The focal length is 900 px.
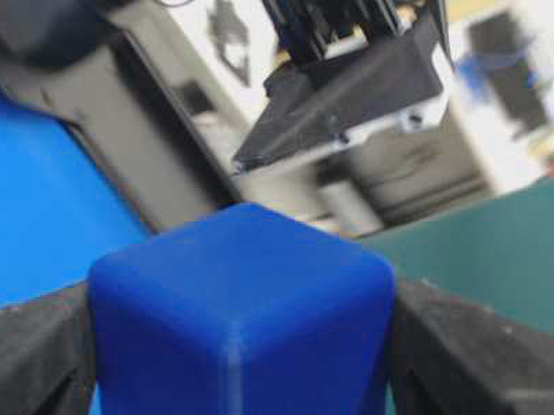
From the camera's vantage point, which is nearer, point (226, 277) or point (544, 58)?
point (226, 277)

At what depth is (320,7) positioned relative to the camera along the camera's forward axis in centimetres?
34.1

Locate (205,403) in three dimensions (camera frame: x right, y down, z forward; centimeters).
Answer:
(-0.8, 2.3, 10.4)

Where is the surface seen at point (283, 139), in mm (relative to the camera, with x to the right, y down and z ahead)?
(2, -21, 279)

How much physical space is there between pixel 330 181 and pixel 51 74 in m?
1.348

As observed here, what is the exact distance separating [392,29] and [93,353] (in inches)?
8.12

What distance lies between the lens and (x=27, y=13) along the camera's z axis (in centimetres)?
60.7

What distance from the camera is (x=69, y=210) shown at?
2.098 ft

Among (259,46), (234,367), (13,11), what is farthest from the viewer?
(259,46)

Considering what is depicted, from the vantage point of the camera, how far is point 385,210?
2057 millimetres

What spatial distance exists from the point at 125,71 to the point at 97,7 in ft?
0.506

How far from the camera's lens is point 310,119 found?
0.286 m

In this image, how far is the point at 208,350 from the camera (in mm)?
102

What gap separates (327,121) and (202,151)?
0.532m

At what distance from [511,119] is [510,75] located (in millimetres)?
141

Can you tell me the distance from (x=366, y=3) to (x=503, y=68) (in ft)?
8.969

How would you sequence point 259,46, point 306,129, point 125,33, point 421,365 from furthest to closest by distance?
point 259,46 > point 125,33 > point 306,129 > point 421,365

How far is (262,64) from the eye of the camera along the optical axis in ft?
3.434

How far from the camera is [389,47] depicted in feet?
1.028

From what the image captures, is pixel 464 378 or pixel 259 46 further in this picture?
pixel 259 46

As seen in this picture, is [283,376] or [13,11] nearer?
[283,376]

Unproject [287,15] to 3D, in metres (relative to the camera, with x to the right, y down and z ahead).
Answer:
(0.004, -0.071, 0.340)

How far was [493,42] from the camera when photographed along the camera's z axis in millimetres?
2918
